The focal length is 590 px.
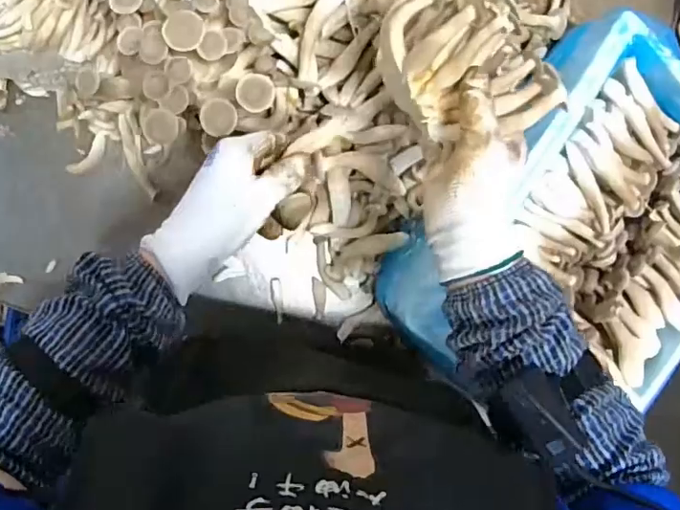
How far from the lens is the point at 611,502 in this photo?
12.29 inches

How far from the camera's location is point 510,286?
0.396m

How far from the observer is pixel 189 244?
0.423 m

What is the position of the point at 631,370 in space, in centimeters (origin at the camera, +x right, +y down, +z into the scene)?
(31.6, 12.5, 56.6)

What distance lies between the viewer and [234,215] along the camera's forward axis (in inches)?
17.07

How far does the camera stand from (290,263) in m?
0.639

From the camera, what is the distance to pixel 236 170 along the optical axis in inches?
17.37

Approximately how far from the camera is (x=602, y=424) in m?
0.375

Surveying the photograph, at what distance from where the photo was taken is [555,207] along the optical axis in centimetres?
54.1

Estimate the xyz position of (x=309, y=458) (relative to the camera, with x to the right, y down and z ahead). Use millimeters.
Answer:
(-16, 118, 326)

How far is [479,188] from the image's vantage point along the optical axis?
40.3 cm
